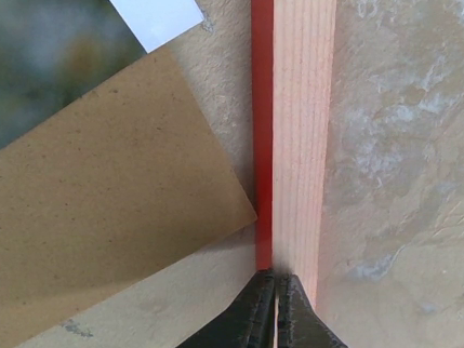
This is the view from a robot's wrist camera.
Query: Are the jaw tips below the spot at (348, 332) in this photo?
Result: no
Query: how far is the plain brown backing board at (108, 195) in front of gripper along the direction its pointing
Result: 0.9 cm
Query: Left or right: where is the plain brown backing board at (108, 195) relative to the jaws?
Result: left
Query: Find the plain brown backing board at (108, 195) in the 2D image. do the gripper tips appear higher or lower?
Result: lower
